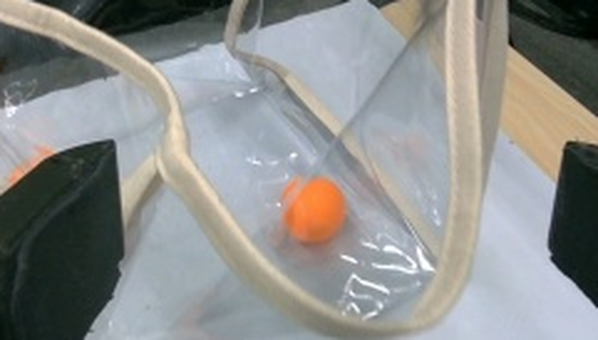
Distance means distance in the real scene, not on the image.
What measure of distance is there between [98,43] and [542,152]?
34.9 cm

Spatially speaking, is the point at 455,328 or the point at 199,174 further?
the point at 455,328

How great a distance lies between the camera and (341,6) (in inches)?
19.30

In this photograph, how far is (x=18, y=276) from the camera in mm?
62

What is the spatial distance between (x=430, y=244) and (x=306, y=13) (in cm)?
24.7

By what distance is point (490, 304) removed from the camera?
320mm

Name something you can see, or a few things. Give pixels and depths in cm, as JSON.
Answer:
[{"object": "orange ball", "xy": [316, 209], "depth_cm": 31.8}]

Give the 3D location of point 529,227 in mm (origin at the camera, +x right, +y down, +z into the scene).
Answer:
(149, 36, 352)

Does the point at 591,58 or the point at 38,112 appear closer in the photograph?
the point at 38,112

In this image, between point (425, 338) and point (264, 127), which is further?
point (264, 127)

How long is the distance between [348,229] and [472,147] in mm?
194

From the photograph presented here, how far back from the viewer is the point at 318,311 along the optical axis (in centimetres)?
13.0

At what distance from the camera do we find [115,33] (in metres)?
0.32

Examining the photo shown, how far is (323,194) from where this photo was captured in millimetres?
319

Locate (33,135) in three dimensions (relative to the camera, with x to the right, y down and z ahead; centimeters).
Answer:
(-19.2, -2.5, 38.6)

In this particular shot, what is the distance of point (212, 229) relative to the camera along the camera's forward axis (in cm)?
13.7

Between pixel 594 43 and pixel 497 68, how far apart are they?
58.12 inches

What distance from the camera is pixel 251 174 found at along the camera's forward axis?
374 millimetres
